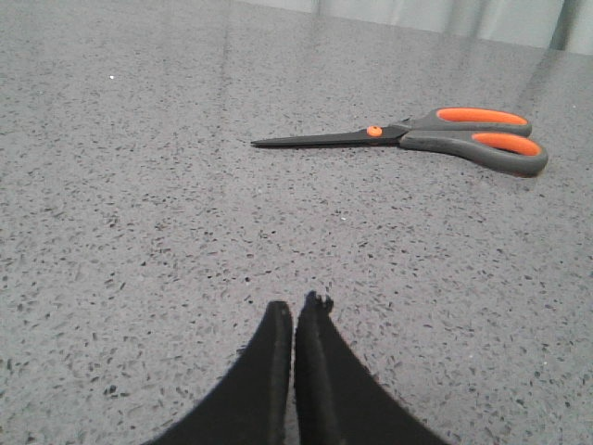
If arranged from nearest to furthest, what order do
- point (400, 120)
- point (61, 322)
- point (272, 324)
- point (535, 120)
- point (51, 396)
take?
point (272, 324) < point (51, 396) < point (61, 322) < point (400, 120) < point (535, 120)

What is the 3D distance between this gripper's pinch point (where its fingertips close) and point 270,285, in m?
0.07

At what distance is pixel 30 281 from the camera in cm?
16.8

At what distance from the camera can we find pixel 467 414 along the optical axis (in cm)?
14.9

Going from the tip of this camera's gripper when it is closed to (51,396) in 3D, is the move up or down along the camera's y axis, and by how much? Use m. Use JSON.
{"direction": "down", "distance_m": 0.023}

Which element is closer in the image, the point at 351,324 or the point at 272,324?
the point at 272,324

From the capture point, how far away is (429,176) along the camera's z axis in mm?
273

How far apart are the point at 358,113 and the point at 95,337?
0.786ft

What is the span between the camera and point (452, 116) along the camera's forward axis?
328 mm

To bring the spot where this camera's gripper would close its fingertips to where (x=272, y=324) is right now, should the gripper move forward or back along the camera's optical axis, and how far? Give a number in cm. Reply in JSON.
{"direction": "back", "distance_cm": 2.0}

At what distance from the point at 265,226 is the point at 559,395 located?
130mm

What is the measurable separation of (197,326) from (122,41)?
0.990ft

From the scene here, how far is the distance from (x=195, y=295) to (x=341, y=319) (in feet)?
0.18

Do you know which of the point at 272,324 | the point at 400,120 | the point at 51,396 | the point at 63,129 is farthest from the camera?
the point at 400,120

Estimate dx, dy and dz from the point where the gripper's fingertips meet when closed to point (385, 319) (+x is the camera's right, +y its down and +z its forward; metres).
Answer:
(0.035, 0.011, 0.060)

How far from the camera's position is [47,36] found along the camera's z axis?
0.36 meters

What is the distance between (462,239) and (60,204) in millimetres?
188

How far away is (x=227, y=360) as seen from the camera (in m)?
0.15

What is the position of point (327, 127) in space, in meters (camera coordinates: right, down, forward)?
(0.021, -0.052, 0.308)

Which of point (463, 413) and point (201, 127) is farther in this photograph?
point (201, 127)

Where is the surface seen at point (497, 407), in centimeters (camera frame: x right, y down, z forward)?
(6.6, 6.7, 15.3)

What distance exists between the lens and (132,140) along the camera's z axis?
256mm

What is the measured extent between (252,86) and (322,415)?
302 mm

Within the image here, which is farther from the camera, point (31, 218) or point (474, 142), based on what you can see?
point (474, 142)

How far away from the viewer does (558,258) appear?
0.734ft

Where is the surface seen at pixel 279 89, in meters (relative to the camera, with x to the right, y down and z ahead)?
(-0.013, -0.087, 0.348)

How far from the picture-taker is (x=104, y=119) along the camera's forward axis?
0.889 ft
